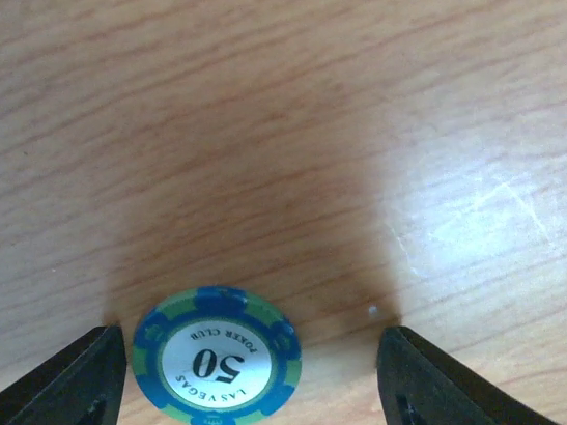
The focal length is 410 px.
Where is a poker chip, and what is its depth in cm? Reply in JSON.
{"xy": [217, 352], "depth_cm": 9.4}
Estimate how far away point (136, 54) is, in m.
0.074
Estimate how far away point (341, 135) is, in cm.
7.9
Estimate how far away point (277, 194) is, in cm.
8.3
